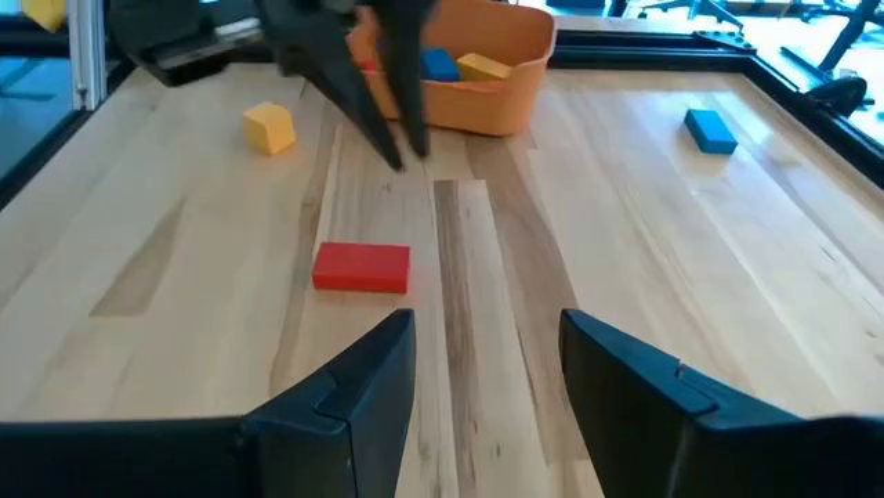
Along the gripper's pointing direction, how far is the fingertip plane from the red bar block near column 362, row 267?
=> 17.1 cm
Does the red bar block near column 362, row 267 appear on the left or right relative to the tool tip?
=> left
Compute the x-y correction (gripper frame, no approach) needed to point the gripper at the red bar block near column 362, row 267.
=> left: 6.8 cm; down: 5.6 cm
